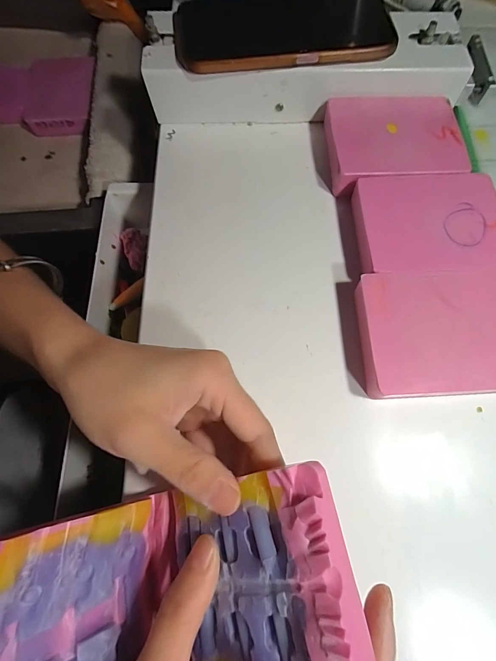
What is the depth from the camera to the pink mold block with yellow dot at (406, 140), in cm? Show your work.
Edge pixels: (327, 150), (467, 151)
Actual size across the view ≈ 11.2 cm
Size in the image = √((467 − 327)² + (151 − 150)²) = 140 px
Focal length ≈ 340 px
Distance = focal length × actual size ÷ size in the image = 340 × 11.2 ÷ 140 = 27.2 cm
